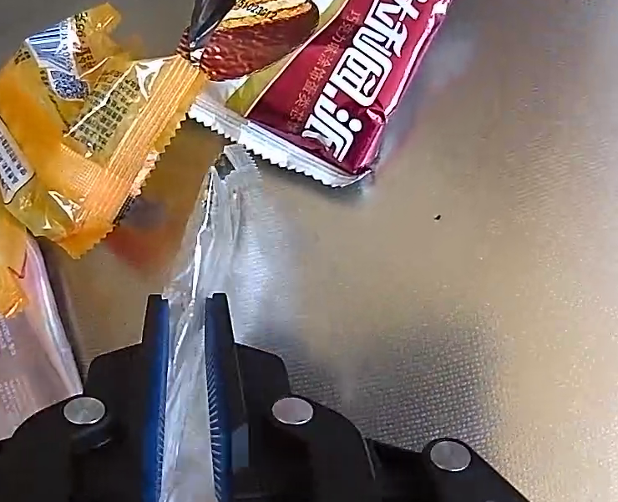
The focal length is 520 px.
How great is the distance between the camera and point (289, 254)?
155 millimetres

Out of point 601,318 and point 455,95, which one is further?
point 455,95

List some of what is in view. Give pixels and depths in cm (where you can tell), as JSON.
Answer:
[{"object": "brushed steel countertop", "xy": [558, 224], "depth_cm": 14.1}, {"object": "clear crinkled plastic wrapper", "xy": [195, 274]}, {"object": "red chocolate-pie wrapper", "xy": [357, 57], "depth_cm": 14.1}]

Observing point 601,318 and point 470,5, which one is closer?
point 601,318

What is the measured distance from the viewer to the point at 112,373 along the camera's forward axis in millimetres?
87

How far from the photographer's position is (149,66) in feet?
0.454

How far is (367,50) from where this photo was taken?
14.0 cm

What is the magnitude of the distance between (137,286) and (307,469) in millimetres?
108

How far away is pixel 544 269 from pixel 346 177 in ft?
0.216

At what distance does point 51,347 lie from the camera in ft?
0.513

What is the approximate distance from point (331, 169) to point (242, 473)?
0.099 meters

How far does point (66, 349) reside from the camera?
0.158 metres

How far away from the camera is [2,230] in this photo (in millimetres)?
145

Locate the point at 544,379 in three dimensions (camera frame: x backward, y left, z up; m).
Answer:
(-0.132, -0.068, -0.037)

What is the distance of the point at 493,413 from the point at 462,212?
0.058 m

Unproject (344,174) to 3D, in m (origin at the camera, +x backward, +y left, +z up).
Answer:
(-0.151, -0.011, 0.022)

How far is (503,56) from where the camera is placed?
0.157m

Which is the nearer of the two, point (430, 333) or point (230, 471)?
point (230, 471)
